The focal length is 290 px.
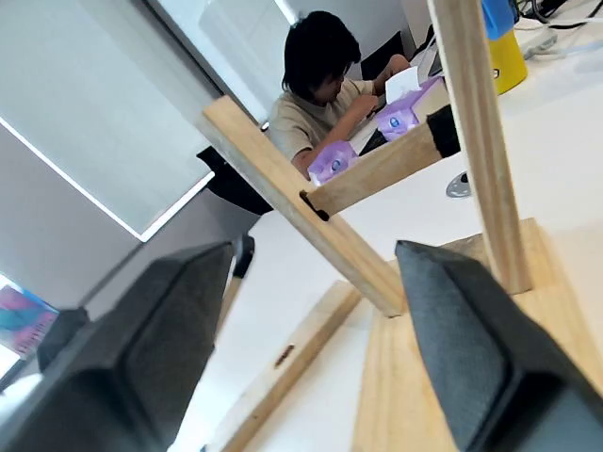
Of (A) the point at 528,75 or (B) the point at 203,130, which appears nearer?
(B) the point at 203,130

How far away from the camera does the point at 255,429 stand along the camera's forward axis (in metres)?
0.27

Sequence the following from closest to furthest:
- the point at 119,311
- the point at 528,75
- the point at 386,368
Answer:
the point at 119,311 → the point at 386,368 → the point at 528,75

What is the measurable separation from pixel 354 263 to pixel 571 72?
415 millimetres

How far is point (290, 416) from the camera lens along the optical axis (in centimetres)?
25.4

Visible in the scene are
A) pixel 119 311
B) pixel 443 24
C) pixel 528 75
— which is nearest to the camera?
pixel 119 311

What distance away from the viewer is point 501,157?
14.2 centimetres

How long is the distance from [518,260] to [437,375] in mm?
127

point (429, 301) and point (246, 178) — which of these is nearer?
point (429, 301)

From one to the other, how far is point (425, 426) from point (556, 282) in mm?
111

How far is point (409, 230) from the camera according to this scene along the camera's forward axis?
13.55 inches

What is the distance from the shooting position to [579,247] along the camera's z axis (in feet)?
0.63

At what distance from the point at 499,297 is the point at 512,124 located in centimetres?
40.7

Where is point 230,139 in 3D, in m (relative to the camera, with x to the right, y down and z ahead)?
(-0.055, -0.074, 0.210)

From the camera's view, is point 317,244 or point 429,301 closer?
point 429,301

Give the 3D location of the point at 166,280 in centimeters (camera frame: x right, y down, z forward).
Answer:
(-3.3, 1.0, 6.8)

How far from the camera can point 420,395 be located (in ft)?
0.56

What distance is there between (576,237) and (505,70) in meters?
0.36

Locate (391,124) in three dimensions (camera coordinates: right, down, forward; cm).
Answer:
(18.0, -24.2, 60.1)

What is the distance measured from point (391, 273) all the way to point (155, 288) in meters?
0.20

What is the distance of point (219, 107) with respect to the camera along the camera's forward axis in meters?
0.22

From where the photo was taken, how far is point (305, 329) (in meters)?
0.31

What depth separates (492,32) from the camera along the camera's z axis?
383mm
